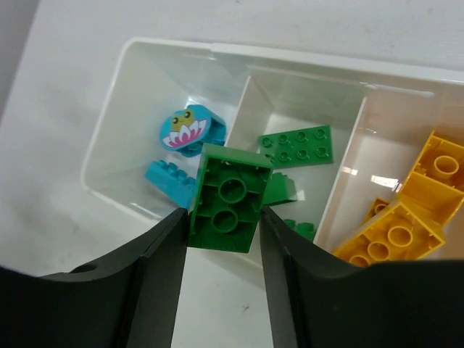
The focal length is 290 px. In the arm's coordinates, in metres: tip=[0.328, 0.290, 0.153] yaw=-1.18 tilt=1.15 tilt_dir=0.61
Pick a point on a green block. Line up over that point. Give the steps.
Green block: at (228, 200)
Spot straight below the gripper: (223, 213)
Gap right in the image ≈ 0.011 m
Gap up in the image ≈ 0.004 m
Image right, in the arm's axes = (cos(yaw), sin(yaw)) = (cos(-1.18), sin(-1.18)) = (0.381, -0.925)
Image up, in the arm's axes = (-sin(yaw), cos(yaw)) = (0.925, 0.381)
Move = gap right · image right + gap up · image up = 0.011 · (0.381, -0.925) + 0.004 · (0.925, 0.381) = (0.008, -0.009) m
New position = tip + move = (0.328, 0.290) + (0.008, -0.009) = (0.336, 0.281) m
Length of the move = √(0.008² + (-0.009)²) = 0.012 m
Lined up before moving (within 0.02 m)? 0.012 < 0.02, so yes
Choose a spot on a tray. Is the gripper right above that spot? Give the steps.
Tray: at (144, 54)
Spot straight below the gripper: (223, 213)
Gap right in the image ≈ -0.102 m
Gap up in the image ≈ 0.152 m
Image right, in the arm's axes = (cos(yaw), sin(yaw)) = (cos(-1.18), sin(-1.18)) = (0.381, -0.925)
Image up, in the arm's axes = (-sin(yaw), cos(yaw)) = (0.925, 0.381)
Move = gap right · image right + gap up · image up = -0.102 · (0.381, -0.925) + 0.152 · (0.925, 0.381) = (0.102, 0.152) m
New position = tip + move = (0.328, 0.290) + (0.102, 0.152) = (0.430, 0.442) m
Length of the move = √(0.102² + 0.152²) = 0.183 m
Lined up (within 0.02 m)? 0.183 ≥ 0.02, so no
